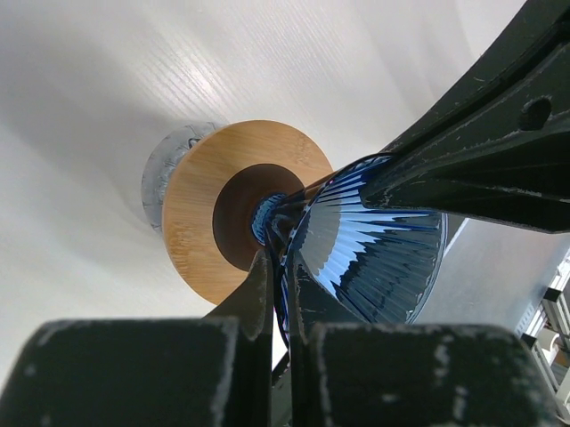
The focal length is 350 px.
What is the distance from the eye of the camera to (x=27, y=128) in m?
0.233

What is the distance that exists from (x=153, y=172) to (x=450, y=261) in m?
0.454

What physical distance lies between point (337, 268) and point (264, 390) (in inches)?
5.42

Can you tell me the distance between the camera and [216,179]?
0.682ft

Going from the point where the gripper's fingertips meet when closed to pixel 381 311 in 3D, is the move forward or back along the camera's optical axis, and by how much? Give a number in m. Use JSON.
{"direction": "forward", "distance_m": 0.029}

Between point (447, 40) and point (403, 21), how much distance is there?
86mm

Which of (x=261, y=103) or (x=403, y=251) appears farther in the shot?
(x=261, y=103)

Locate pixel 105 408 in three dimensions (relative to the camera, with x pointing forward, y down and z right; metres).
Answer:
(0.030, 0.017, -0.016)

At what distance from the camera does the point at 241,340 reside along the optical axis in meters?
0.041

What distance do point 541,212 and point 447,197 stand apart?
35 millimetres

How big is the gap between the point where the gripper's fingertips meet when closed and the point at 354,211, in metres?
0.055

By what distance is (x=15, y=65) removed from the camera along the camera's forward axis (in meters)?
0.224

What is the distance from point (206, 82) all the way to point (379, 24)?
21.4 cm

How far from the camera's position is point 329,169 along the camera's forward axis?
253 millimetres

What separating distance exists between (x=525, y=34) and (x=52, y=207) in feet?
0.936

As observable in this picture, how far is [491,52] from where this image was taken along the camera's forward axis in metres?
0.115

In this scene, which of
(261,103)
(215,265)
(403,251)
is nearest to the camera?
(403,251)

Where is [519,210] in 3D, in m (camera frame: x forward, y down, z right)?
(0.142, -0.002, 0.095)

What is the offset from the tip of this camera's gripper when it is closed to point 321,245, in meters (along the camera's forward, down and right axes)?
(0.045, -0.002, 0.021)

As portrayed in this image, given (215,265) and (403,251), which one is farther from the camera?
(215,265)

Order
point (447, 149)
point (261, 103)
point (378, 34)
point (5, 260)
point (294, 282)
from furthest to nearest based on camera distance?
point (378, 34), point (261, 103), point (5, 260), point (447, 149), point (294, 282)

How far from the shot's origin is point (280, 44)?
0.321 m

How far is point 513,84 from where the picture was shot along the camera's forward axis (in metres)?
0.108

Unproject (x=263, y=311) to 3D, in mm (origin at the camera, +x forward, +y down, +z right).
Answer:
(83, 23, -6)

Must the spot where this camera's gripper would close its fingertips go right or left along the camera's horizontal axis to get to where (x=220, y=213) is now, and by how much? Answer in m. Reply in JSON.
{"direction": "left", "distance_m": 0.039}

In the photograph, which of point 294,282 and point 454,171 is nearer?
point 294,282

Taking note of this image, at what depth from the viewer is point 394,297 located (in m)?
0.180
